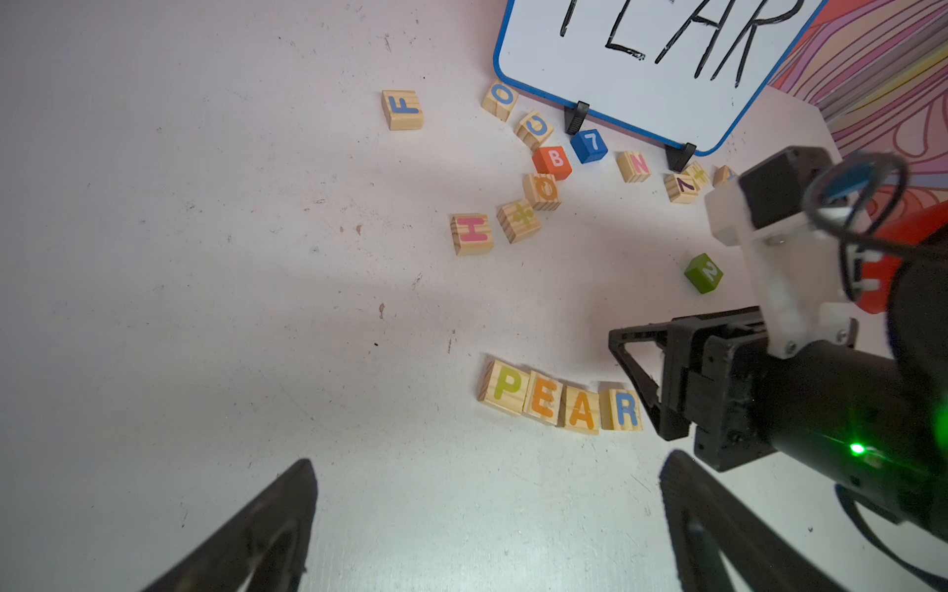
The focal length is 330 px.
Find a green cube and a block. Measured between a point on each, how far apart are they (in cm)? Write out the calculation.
Green cube: at (702, 272), depth: about 34.9 cm
Block: at (400, 101), depth: about 29.0 cm
Offset in the image plane: about 33.4 cm
Depth offset = 34.9 - 29.0 = 5.9 cm
Total distance = sqrt(offset in the image plane^2 + depth offset^2) = sqrt(33.4^2 + 5.9^2) = 33.9 cm
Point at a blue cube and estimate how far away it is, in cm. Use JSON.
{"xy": [587, 142], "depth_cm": 35.5}
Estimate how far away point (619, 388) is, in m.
0.288
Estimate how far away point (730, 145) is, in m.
0.481
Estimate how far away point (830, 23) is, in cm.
54.6
